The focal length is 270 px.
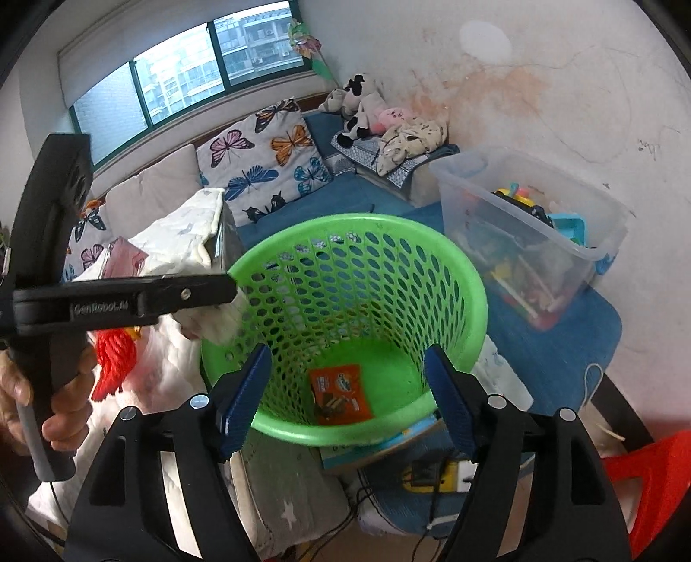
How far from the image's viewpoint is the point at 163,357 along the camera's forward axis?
21.8cm

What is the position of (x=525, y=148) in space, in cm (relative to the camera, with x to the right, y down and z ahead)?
(50.3, -36.8, 56.4)

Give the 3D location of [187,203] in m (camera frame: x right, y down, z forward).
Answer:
(-0.400, -0.188, 0.560)

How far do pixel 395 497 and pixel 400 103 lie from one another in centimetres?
133.9

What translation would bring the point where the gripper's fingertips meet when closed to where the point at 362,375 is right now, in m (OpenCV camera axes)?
(0.024, 0.123, 0.294)

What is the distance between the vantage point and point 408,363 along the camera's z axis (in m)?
0.421

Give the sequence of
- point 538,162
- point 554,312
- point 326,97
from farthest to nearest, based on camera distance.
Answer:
point 326,97, point 538,162, point 554,312

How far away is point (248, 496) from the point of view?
12.8cm

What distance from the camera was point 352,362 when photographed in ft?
1.437

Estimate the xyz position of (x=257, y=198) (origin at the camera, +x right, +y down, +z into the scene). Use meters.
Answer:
(-0.403, -0.358, 1.111)

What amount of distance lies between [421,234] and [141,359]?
1.123 feet

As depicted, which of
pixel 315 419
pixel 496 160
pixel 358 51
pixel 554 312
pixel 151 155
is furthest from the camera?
pixel 151 155

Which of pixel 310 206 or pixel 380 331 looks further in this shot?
pixel 310 206

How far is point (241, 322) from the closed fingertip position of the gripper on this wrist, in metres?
0.090

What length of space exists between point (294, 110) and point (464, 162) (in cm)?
87.7

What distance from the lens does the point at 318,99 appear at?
1.231 meters

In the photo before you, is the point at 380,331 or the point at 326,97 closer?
the point at 380,331

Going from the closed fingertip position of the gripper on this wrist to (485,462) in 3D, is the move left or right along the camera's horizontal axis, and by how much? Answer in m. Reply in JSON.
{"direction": "right", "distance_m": 0.033}

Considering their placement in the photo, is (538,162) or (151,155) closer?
(538,162)

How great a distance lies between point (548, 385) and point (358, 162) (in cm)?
109.4

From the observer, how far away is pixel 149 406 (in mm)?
176

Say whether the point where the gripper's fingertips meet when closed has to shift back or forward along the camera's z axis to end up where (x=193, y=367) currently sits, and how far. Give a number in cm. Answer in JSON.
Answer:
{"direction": "forward", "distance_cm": 7.4}

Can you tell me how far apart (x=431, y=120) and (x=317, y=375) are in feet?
3.246

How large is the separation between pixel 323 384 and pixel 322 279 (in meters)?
0.172

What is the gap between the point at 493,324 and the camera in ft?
1.628

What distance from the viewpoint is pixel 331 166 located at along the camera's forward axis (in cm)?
129.5

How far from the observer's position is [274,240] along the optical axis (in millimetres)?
316
